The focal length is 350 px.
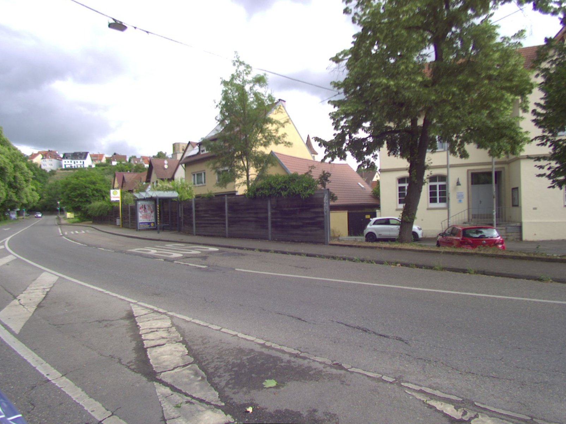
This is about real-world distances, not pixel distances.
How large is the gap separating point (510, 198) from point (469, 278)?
59.9 feet

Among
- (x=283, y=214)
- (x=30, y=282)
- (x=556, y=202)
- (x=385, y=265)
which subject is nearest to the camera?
(x=30, y=282)

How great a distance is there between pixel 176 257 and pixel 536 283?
10174mm

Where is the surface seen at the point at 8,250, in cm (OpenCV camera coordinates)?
(-1236, 170, 1527)

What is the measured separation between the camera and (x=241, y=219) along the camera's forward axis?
16675 millimetres

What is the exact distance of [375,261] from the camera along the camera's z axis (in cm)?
982

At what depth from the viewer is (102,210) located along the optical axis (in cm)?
3979

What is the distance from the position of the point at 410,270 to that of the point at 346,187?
2584cm

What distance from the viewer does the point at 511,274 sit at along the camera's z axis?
25.2ft

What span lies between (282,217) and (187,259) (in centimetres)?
471

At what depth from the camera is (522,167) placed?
20.3m

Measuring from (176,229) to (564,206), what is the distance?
2298cm

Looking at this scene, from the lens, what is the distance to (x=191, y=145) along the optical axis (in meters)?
49.4

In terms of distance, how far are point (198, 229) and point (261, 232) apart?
16.9 feet

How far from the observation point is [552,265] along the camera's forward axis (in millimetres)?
8254

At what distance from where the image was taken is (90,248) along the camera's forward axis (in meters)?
16.8

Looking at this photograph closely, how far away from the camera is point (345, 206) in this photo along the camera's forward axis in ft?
97.2

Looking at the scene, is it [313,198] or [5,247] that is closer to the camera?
[313,198]

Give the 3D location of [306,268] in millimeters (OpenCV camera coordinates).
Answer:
(619, 1458, 9362)

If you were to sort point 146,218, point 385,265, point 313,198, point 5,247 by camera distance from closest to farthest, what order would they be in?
point 385,265, point 313,198, point 5,247, point 146,218

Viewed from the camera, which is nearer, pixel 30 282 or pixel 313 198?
pixel 30 282

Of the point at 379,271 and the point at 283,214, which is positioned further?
the point at 283,214

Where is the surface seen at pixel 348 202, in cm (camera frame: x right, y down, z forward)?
(557, -81, 3064)
